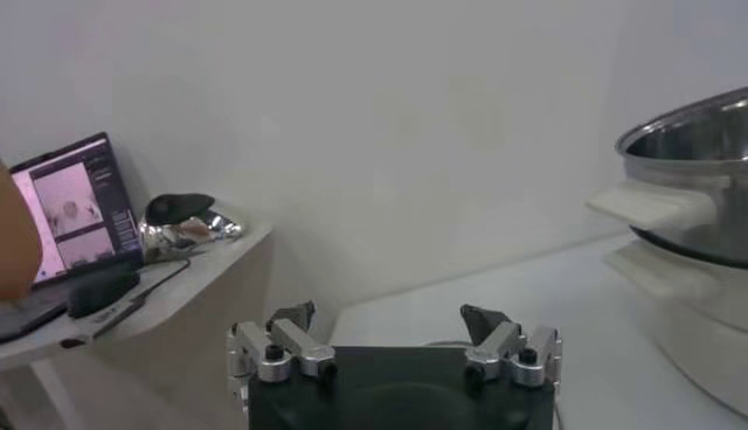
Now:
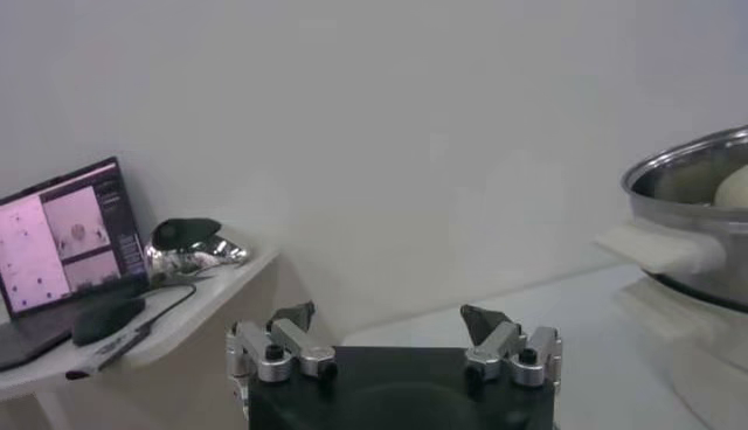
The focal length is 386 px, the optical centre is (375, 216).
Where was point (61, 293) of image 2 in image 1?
[55, 271]
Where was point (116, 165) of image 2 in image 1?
[106, 140]
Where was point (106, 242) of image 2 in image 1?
[99, 219]
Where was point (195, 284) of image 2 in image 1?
[189, 258]
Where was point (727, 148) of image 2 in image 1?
[723, 112]
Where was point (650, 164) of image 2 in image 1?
[645, 128]
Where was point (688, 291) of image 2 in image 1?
[679, 250]
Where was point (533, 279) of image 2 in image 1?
[527, 251]
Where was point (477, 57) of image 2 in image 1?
[472, 25]
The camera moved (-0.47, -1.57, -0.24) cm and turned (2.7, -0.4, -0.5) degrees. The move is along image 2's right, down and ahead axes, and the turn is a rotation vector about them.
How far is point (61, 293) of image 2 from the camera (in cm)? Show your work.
Match in image 1: (55, 271)
Lens distortion: small
Corrected for the turn = (55, 271) rotated by (-2.7, 0.4, 0.5) degrees = (57, 287)
Disparity in y = 287 - 293 = -6 px, too small to triangulate
Estimated depth: about 78.9 cm
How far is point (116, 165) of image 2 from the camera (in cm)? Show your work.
Match in image 1: (106, 140)
Lens distortion: small
Corrected for the turn = (106, 140) rotated by (-2.7, 0.4, 0.5) degrees = (113, 157)
Disparity in y = 157 - 165 = -8 px, too small to triangulate
Estimated depth: about 73.6 cm
